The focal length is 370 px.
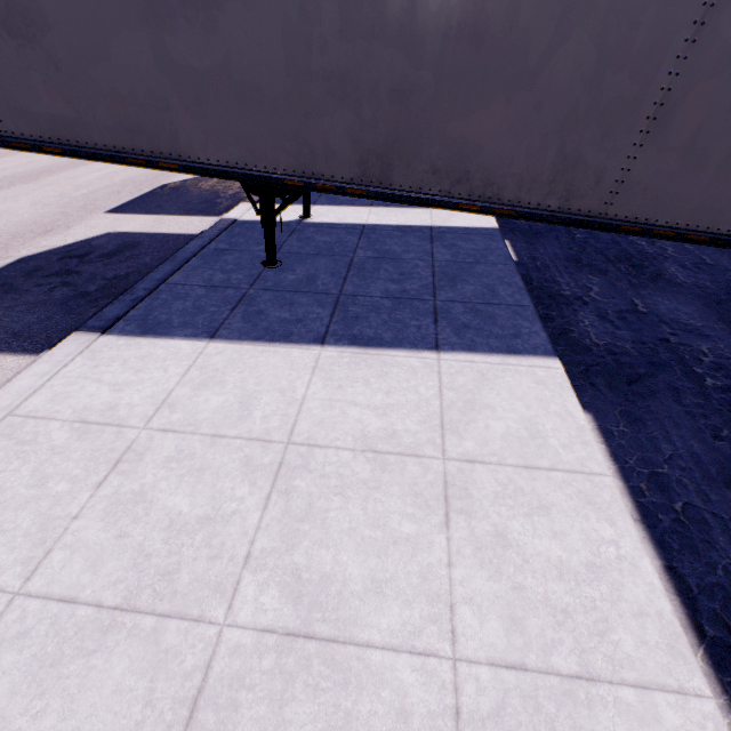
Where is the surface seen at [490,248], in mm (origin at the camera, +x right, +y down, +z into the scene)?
(2084, -1951, 6090)

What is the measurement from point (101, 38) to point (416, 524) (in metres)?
5.73

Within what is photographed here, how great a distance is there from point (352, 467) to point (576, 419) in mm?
1991

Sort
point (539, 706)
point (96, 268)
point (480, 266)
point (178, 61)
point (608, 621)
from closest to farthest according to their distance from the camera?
1. point (539, 706)
2. point (608, 621)
3. point (178, 61)
4. point (480, 266)
5. point (96, 268)

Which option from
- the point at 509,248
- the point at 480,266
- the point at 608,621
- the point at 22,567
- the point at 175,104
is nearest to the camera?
the point at 608,621

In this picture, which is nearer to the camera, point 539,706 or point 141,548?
point 539,706

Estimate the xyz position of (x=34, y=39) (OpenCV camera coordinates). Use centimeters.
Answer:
(-359, -354, 397)

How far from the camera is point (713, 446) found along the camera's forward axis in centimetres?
372

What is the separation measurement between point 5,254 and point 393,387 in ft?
25.1

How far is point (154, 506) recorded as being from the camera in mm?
2541

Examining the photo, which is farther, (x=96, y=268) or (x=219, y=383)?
(x=96, y=268)

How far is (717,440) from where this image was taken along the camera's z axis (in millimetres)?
3783

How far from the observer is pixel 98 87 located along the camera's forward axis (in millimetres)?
4184

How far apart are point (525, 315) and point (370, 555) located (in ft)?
11.2

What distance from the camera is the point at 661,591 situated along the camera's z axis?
214 centimetres

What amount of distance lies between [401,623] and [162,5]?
5753mm

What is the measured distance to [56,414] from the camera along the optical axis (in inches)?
126

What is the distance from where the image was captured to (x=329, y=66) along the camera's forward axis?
12.5ft

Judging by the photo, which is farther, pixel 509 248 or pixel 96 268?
pixel 509 248

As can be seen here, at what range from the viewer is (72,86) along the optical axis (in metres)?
4.21

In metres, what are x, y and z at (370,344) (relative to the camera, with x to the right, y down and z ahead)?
(0.06, -0.23, 4.01)

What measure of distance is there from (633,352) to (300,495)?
478 centimetres

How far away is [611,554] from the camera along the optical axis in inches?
90.7
